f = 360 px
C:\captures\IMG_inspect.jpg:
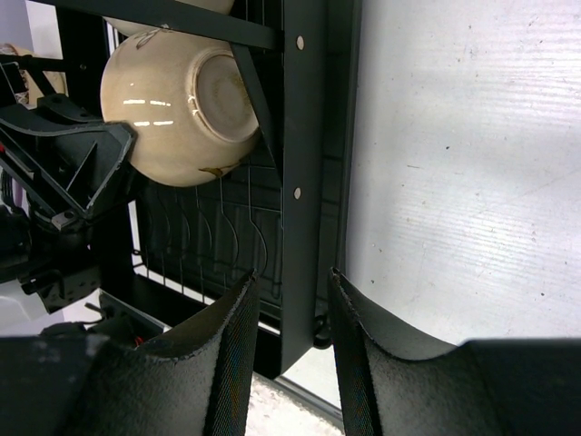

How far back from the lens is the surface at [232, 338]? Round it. The distance between the lens and the surface at [232, 338] is 9 centimeters.
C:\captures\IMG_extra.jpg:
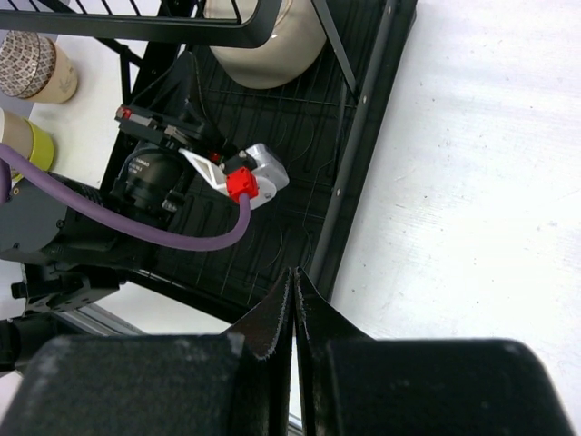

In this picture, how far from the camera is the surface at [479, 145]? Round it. Looking through the camera, the surface at [479, 145] is about 39 centimeters away.
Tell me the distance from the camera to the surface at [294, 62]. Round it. Relative to the camera, the surface at [294, 62] sits at a depth of 39 centimeters.
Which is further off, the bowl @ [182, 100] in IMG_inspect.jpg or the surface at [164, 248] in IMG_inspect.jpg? Of the pair the bowl @ [182, 100] in IMG_inspect.jpg and the surface at [164, 248] in IMG_inspect.jpg, the one farther out is the surface at [164, 248] in IMG_inspect.jpg.
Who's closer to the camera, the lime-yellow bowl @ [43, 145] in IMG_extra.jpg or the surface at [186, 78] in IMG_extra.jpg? Between the lime-yellow bowl @ [43, 145] in IMG_extra.jpg and the surface at [186, 78] in IMG_extra.jpg, the lens is nearest to the surface at [186, 78] in IMG_extra.jpg.
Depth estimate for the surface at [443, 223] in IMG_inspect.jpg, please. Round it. The camera sees the surface at [443, 223] in IMG_inspect.jpg at a depth of 28 centimeters.
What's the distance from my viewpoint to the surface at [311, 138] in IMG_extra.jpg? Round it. The scene depth at the surface at [311, 138] in IMG_extra.jpg is 42 centimeters.
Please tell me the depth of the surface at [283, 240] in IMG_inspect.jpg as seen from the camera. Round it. Seen from the camera, the surface at [283, 240] in IMG_inspect.jpg lies at a depth of 24 centimeters.
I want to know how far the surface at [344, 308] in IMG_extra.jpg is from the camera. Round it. The surface at [344, 308] in IMG_extra.jpg sits 42 centimeters from the camera.
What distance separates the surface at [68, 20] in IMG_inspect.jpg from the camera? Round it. From where the picture was taken, the surface at [68, 20] in IMG_inspect.jpg is about 35 centimeters away.
